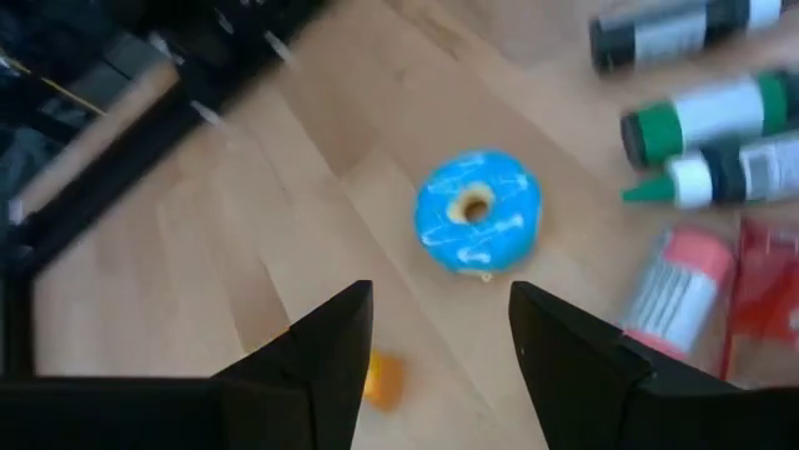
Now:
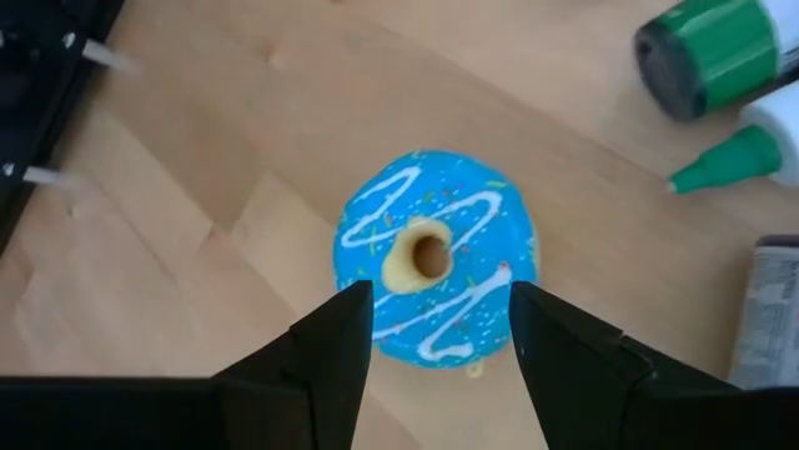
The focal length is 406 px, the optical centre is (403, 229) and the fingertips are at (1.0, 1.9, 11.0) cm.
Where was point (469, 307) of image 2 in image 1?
[495, 235]
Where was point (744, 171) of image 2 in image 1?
[659, 195]
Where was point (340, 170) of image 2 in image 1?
[429, 153]
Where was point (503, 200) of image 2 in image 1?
[529, 185]
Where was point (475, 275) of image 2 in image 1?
[502, 218]
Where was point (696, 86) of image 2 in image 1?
[642, 150]
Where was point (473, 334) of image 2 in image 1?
[494, 251]
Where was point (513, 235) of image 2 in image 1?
[528, 200]
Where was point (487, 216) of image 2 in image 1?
[518, 190]
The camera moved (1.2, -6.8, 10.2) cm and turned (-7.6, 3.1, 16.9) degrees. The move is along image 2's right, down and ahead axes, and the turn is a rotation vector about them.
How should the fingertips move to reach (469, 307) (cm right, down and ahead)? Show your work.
Match in image 1: (495, 235)
Lens distortion: small
Without the rotation = (495, 235) rotated by (7.6, -3.1, -16.9) degrees = (463, 158)
Disparity in y = 158 - 307 = -149 px
Pixels from centre = 158 - 229 = -71 px
Depth = (focal length * move down - pixels from centre * move ahead) / disparity = (406 * (-6.8) - (-71) * 10.2) / (-149) = (-2760.8 - (-724.2)) / (-149) = -2036.6 / (-149) = 13.7 cm
Right of the camera = (x - centre x) * depth / focal length = (469 - 403) * 13.7 / 406 = 2.2 cm
Down from the camera = (y - centre y) * depth / focal length = (307 - 229) * 13.7 / 406 = 2.6 cm
From the fingertips = (right, down, depth) - fingertips = (2.2, 2.6, 13.7) - (1.0, 1.9, 11.0) = (1.2, 0.7, 2.7) cm
Between the fingers? no
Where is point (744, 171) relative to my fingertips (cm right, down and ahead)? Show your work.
Match in image 1: (659, 195)
Lens distortion: small
Without the rotation = (659, 195) rotated by (7.6, -3.1, -16.9) degrees = (609, 72)
Disparity in x = 609 - 744 = -135 px
Pixels from centre = 609 - 403 = 206 px
Depth = (focal length * move right - pixels from centre * move ahead) / disparity = (406 * 1.2 - 206 * 10.2) / (-135) = (487.2 - 2101.2) / (-135) = -1614 / (-135) = 12.0 cm
Right of the camera ~ 10.3 cm
Down from the camera ~ -1.7 cm
From the fingertips = (right, down, depth) - fingertips = (10.3, -1.7, 12.0) - (1.0, 1.9, 11.0) = (9.3, -3.6, 1.0) cm
Between the fingers? no
